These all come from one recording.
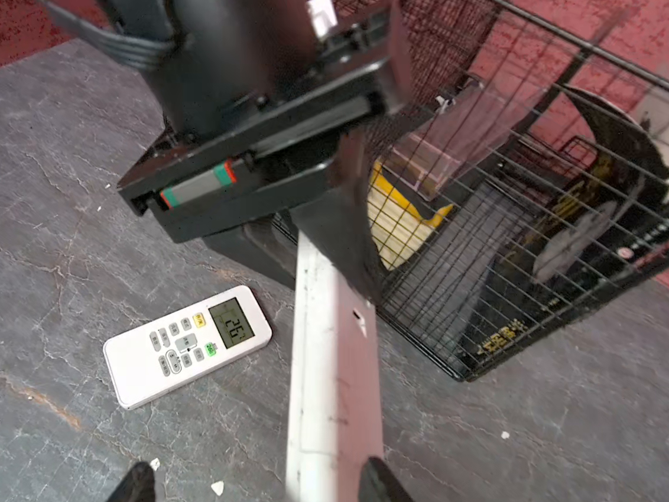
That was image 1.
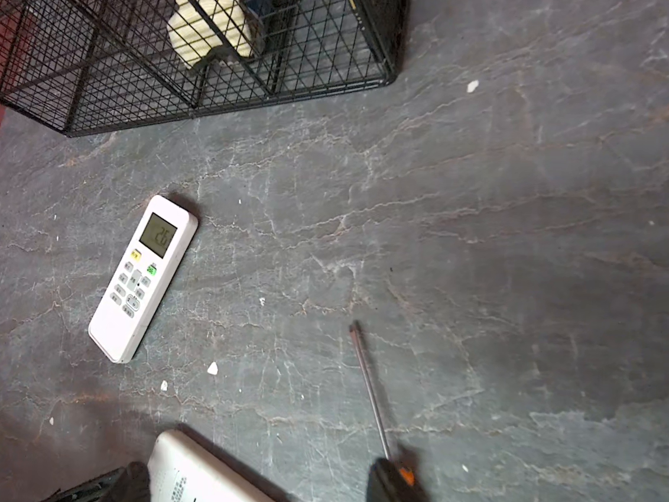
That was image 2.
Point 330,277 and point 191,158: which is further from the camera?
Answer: point 191,158
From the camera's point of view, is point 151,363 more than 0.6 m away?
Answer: no
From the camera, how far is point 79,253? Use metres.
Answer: 0.370 m
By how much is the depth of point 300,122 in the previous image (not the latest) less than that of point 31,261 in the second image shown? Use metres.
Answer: 0.294 m
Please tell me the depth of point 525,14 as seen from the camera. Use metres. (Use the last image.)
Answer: 0.264 m
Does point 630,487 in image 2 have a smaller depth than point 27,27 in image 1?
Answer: yes
